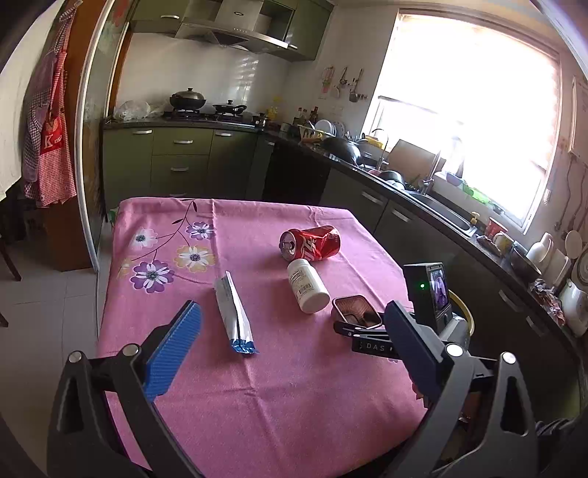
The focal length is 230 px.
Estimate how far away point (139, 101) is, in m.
1.229
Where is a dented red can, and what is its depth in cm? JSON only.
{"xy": [311, 243], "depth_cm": 39.4}
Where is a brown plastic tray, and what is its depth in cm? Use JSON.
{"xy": [355, 311], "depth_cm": 32.9}
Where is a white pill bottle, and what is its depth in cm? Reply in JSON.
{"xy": [308, 286], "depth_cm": 31.2}
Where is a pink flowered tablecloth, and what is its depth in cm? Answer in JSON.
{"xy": [279, 386], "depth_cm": 21.4}
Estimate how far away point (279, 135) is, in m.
1.598
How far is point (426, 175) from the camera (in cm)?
112.1
